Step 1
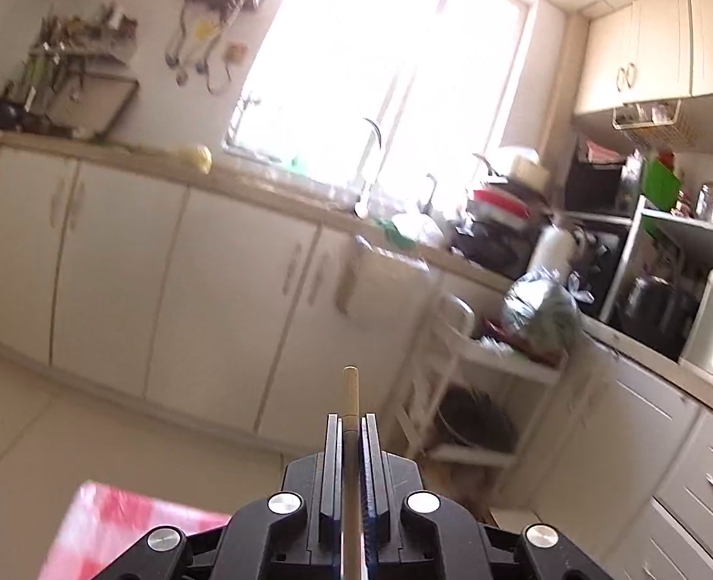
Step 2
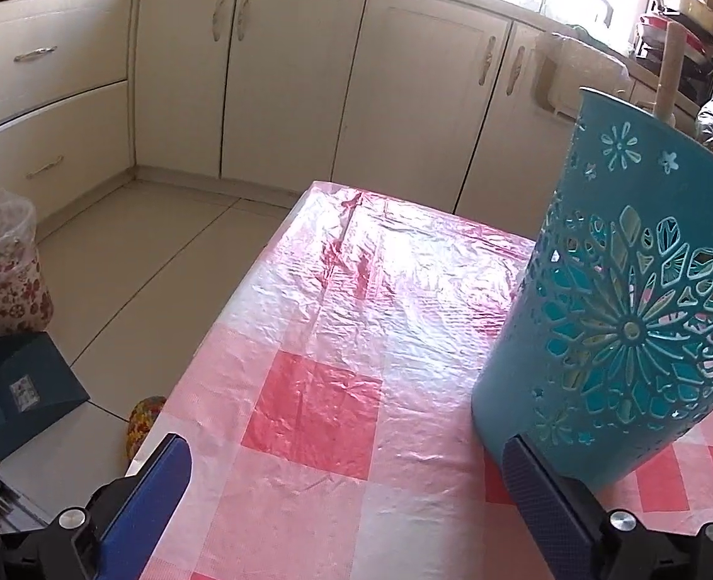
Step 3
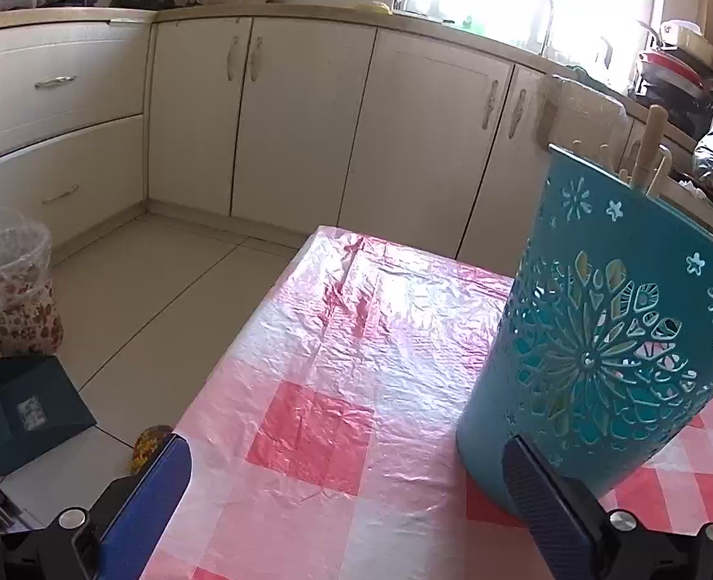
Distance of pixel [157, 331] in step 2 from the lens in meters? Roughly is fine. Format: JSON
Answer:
{"answer_m": 0.7}
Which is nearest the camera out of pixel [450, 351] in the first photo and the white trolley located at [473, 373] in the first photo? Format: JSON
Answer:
{"answer": "pixel [450, 351] in the first photo"}
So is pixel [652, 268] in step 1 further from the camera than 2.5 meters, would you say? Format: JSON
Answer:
{"answer": false}
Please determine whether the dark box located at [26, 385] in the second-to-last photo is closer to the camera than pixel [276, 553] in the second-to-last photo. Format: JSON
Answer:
{"answer": false}
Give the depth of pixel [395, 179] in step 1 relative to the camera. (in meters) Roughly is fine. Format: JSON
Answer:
{"answer_m": 1.7}
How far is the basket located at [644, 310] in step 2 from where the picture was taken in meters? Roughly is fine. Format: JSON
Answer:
{"answer_m": 0.1}
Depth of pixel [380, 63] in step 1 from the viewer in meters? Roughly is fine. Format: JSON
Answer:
{"answer_m": 1.5}
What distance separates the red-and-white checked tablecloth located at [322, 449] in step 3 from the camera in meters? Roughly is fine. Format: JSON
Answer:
{"answer_m": 0.2}
